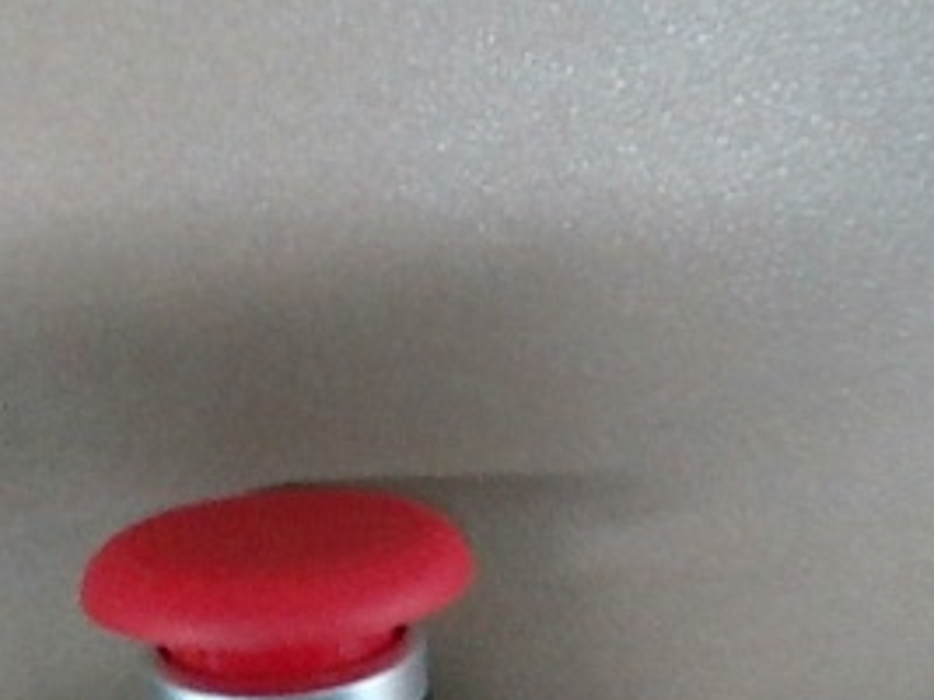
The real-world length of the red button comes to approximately 3.8cm.
